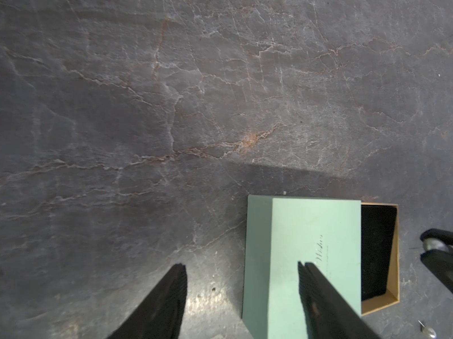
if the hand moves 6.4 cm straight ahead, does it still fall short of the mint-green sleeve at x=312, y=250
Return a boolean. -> False
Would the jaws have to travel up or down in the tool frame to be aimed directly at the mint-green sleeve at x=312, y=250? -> down
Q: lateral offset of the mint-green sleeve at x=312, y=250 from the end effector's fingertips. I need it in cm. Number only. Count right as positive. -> 5.3
